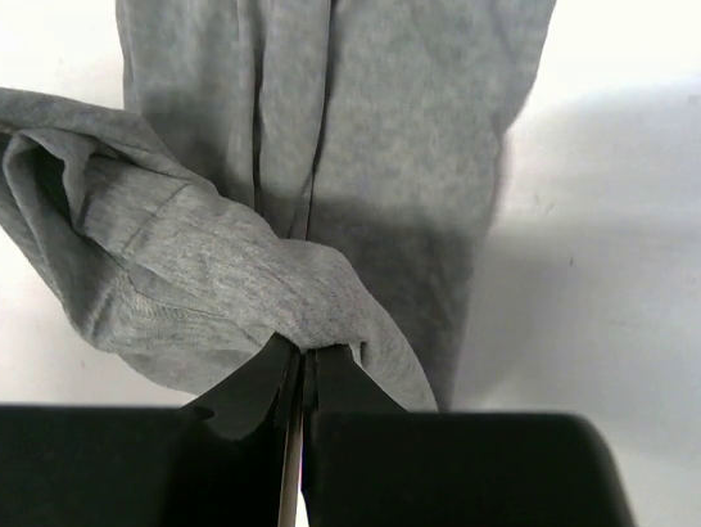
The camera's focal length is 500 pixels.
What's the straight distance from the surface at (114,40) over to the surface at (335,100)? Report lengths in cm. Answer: 13.6 cm
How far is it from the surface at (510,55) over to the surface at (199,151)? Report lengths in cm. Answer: 14.3 cm
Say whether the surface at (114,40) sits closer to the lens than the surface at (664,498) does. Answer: no
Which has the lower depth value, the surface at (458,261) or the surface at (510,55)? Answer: the surface at (510,55)
